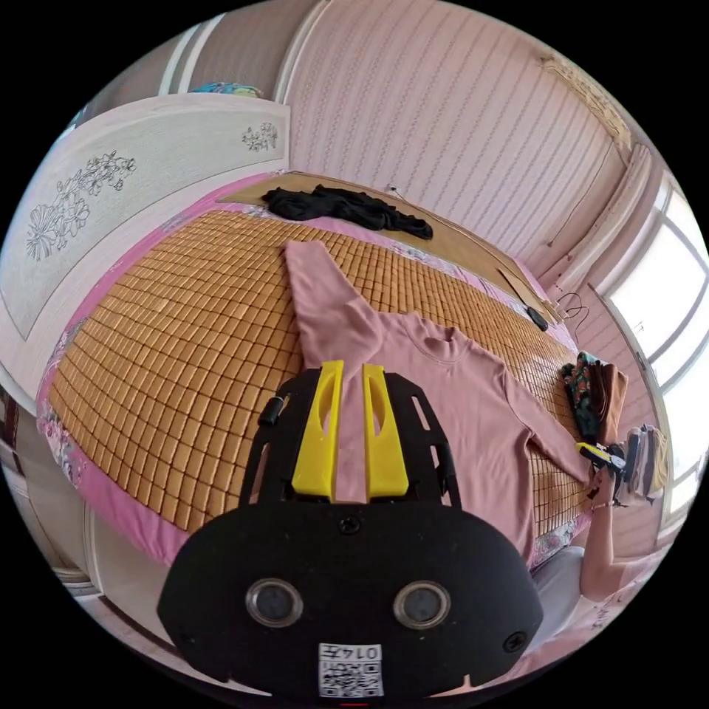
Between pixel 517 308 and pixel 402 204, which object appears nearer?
pixel 517 308

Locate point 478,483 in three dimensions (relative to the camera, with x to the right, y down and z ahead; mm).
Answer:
(227, 224, 309)

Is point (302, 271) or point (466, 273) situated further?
point (466, 273)

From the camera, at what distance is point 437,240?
3.106 ft

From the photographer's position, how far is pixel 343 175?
48.88 inches

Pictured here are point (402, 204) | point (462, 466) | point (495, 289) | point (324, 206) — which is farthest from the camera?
point (402, 204)

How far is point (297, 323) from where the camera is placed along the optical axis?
380 mm

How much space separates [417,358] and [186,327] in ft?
1.569

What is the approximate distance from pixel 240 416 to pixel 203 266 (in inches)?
16.65

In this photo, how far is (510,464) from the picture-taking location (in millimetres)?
345

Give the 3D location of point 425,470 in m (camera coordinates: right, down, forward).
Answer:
(0.024, 0.038, 0.065)

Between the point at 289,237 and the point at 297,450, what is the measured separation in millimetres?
693

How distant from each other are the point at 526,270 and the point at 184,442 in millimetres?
2293

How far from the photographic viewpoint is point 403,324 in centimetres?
45.4

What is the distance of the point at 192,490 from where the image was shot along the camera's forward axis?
202 millimetres

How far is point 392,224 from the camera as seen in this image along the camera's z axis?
2.748 feet

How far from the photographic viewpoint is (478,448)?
1.153ft

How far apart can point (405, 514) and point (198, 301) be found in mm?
510

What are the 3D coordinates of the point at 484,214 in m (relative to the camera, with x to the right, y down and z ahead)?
(1.077, -1.234, 1.286)

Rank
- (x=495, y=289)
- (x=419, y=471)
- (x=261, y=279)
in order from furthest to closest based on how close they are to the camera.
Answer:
(x=495, y=289)
(x=261, y=279)
(x=419, y=471)

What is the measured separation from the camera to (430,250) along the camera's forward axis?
830 mm

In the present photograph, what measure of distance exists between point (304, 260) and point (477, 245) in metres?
1.309

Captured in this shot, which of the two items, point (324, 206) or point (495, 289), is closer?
point (324, 206)
